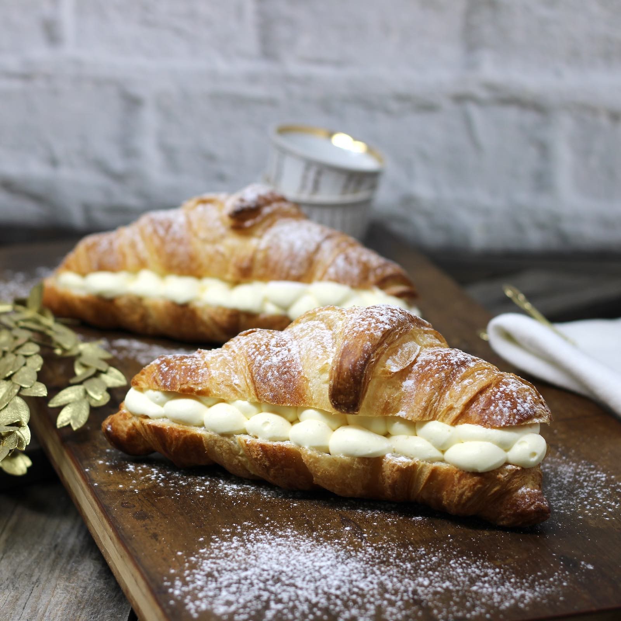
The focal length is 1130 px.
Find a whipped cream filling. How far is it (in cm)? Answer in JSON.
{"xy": [351, 431], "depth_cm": 40.1}
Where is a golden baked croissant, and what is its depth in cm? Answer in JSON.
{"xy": [347, 414], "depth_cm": 40.6}
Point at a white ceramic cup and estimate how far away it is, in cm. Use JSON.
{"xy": [325, 174], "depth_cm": 59.1}
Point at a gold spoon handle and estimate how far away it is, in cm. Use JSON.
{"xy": [529, 309], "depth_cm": 51.7}
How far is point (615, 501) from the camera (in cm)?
41.5
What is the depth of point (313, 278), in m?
0.507
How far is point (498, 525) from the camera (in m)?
0.400
